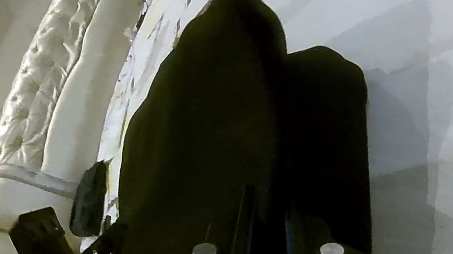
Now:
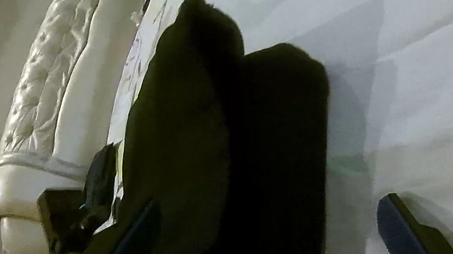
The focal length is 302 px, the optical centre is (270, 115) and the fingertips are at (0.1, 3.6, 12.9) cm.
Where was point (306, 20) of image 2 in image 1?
[333, 25]
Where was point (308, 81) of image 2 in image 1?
[351, 85]
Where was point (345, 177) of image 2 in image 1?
[395, 189]
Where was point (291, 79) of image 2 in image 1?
[333, 82]
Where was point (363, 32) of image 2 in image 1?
[403, 35]
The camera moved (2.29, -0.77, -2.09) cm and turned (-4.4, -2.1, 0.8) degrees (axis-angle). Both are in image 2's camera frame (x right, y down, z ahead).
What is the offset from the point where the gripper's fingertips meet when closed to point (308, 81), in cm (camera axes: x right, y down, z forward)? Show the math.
In image 1: (351, 85)
Lens distortion: small
Corrected for the turn = (351, 85) rotated by (4.4, 2.1, -0.8) degrees = (363, 60)
Disparity in x = 363 − 308 = 55 px
Pixels from centre = 363 − 270 = 93 px
Depth = (focal length × move right − pixels from centre × move ahead) / disparity = (302 × 2.29 − 93 × (-2.09)) / 55 = (691.58 − (-194.37)) / 55 = 885.95 / 55 = 16.1 cm
Right of the camera = (x − centre x) × depth / focal length = (308 − 270) × 16.1 / 302 = 2.0 cm
Down from the camera = (y − centre y) × depth / focal length = (81 − 115) × 16.1 / 302 = -1.8 cm
From the fingertips = (right, down, depth) − fingertips = (2.0, -1.8, 16.1) − (0.1, 3.6, 12.9) = (1.9, -5.4, 3.2) cm
Is that point where the fingertips would close? no
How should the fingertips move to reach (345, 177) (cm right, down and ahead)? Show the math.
In image 1: (395, 189)
Lens distortion: too large to triangulate
Depth by eye ≈ 13.7 cm
Right of the camera = (x − centre x) × depth / focal length = (345 − 270) × 13.7 / 302 = 3.4 cm
Down from the camera = (y − centre y) × depth / focal length = (177 − 115) × 13.7 / 302 = 2.8 cm
From the fingertips = (right, down, depth) − fingertips = (3.4, 2.8, 13.7) − (0.1, 3.6, 12.9) = (3.3, -0.8, 0.8) cm
Is that point where the fingertips would close? maybe
